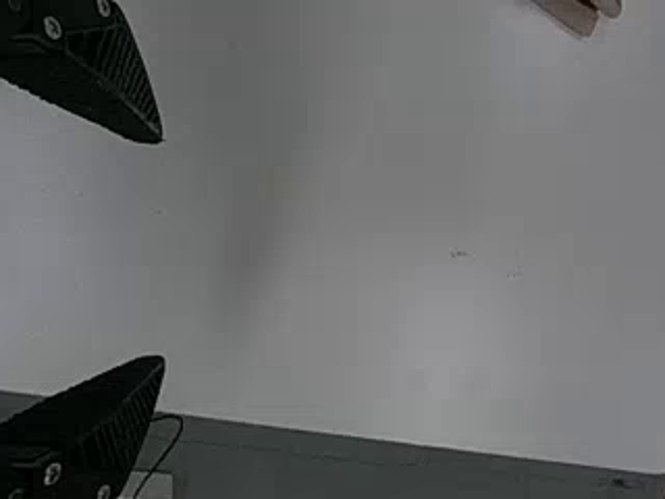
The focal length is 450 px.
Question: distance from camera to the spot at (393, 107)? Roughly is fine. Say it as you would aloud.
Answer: Twenty-eight centimetres.

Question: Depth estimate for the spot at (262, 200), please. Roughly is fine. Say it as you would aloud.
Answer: Twenty-seven centimetres.

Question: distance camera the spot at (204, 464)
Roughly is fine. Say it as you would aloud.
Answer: One hundred ten centimetres.

